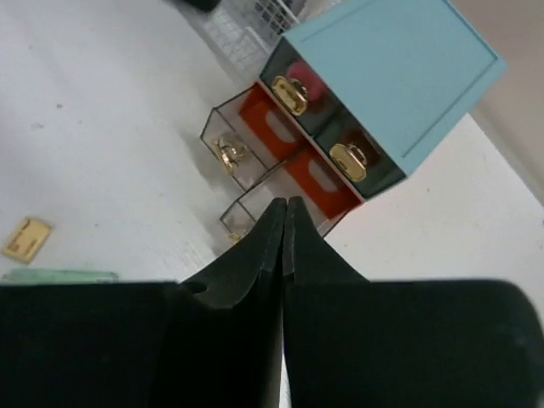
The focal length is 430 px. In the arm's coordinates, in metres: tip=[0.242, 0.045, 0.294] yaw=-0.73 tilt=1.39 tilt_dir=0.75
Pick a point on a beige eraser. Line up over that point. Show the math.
Beige eraser: pixel (33, 231)
Spot straight below the gripper: (167, 312)
Offset right in the image ≈ -0.117 m
Offset up in the image ≈ 0.055 m
Image right, in the arm's axes = (cos(yaw), sin(yaw)) = (cos(-0.73), sin(-0.73)) = (0.745, -0.667)
Image up, in the arm's axes = (-sin(yaw), cos(yaw)) = (0.667, 0.745)
Move = offset right × image right + offset up × image up = -0.117 × (0.745, -0.667) + 0.055 × (0.667, 0.745) = (-0.050, 0.119) m
Goal = tip + move = (0.242, 0.045) + (-0.050, 0.119) = (0.192, 0.164) m
Distance to move = √((-0.050)² + 0.119²) = 0.129 m
Lined up before moving (within 0.02 m)? 0.129 ≥ 0.02, so no
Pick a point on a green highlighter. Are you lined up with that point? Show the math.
Green highlighter: pixel (18, 276)
Spot straight below the gripper: (167, 312)
Offset right in the image ≈ -0.120 m
Offset up in the image ≈ 0.020 m
Image right, in the arm's axes = (cos(yaw), sin(yaw)) = (cos(-0.73), sin(-0.73)) = (0.745, -0.667)
Image up, in the arm's axes = (-sin(yaw), cos(yaw)) = (0.667, 0.745)
Move = offset right × image right + offset up × image up = -0.120 × (0.745, -0.667) + 0.020 × (0.667, 0.745) = (-0.076, 0.095) m
Goal = tip + move = (0.242, 0.045) + (-0.076, 0.095) = (0.166, 0.140) m
Distance to move = √((-0.076)² + 0.095²) = 0.122 m
Lined up (within 0.02 m)? 0.122 ≥ 0.02, so no
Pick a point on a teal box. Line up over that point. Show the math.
Teal box: pixel (402, 63)
Spot straight below the gripper: (167, 312)
Offset right in the image ≈ 0.169 m
Offset up in the image ≈ 0.217 m
Image right, in the arm's axes = (cos(yaw), sin(yaw)) = (cos(-0.73), sin(-0.73)) = (0.745, -0.667)
Image up, in the arm's axes = (-sin(yaw), cos(yaw)) = (0.667, 0.745)
Move = offset right × image right + offset up × image up = 0.169 × (0.745, -0.667) + 0.217 × (0.667, 0.745) = (0.271, 0.049) m
Goal = tip + move = (0.242, 0.045) + (0.271, 0.049) = (0.513, 0.094) m
Distance to move = √(0.271² + 0.049²) = 0.275 m
Lined up before moving (within 0.02 m)? 0.275 ≥ 0.02, so no
